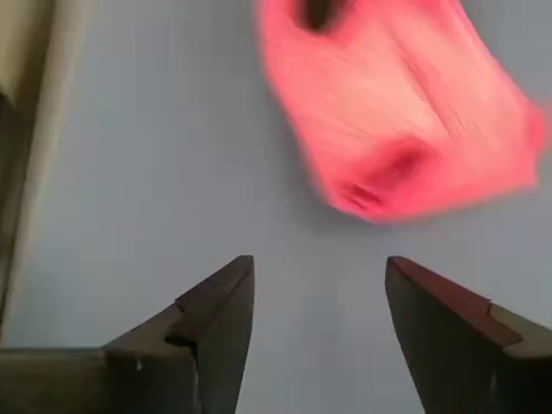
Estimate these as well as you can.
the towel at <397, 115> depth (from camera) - 16.6 centimeters
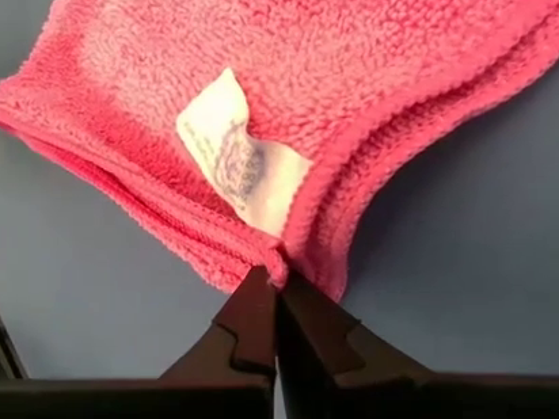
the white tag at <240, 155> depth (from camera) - 12.0 centimeters
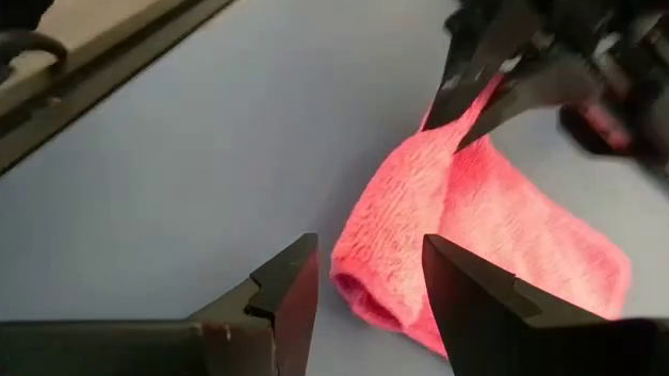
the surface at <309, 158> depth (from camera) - 20.9 centimeters
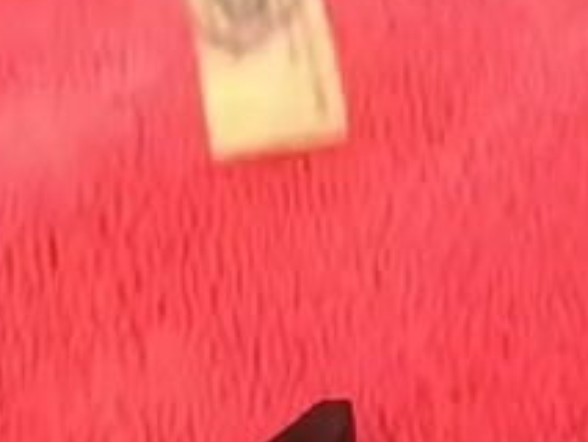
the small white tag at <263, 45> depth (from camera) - 15.0 centimeters
